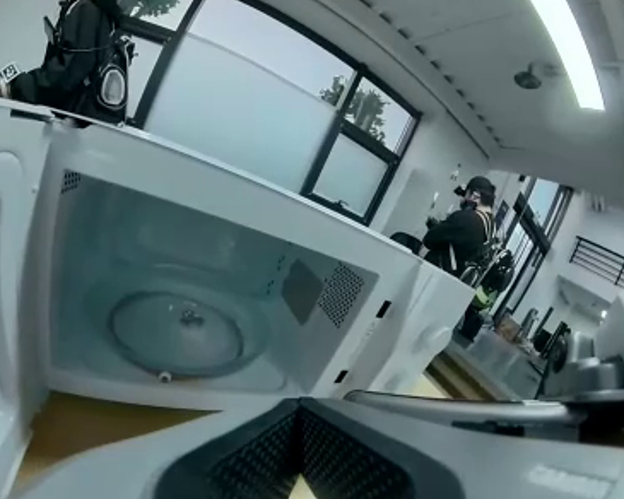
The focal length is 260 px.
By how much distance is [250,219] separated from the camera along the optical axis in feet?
0.579

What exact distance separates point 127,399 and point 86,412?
43 millimetres

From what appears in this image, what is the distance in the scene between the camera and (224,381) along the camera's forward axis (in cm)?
23.5

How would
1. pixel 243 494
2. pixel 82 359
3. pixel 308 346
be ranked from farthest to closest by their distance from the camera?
pixel 308 346 → pixel 82 359 → pixel 243 494

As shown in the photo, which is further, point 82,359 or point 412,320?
point 412,320

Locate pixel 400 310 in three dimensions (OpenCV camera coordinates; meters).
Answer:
(0.098, 0.065, 0.271)

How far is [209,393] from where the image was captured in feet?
0.714

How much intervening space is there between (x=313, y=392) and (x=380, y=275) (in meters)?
0.161

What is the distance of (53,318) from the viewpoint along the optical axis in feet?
0.449

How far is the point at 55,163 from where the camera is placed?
10.6 centimetres

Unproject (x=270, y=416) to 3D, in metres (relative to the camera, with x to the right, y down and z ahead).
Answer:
(-0.015, 0.062, 0.084)

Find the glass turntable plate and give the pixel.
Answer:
(180, 330)

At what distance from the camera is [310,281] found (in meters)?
0.362

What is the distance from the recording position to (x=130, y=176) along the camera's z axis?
0.435ft

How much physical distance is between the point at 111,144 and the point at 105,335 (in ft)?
0.642

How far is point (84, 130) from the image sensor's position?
11.1 cm

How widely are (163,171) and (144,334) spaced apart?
0.193m

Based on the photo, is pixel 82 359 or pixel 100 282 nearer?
pixel 82 359
